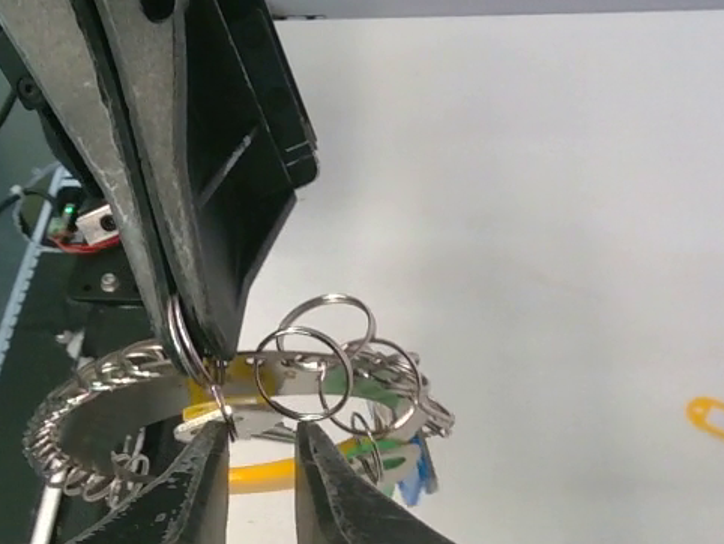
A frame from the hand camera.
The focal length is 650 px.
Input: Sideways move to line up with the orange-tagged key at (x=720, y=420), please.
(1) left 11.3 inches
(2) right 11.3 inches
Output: (2)
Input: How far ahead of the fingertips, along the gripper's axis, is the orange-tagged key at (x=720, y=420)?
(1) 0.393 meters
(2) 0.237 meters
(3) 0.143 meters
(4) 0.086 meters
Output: (3)
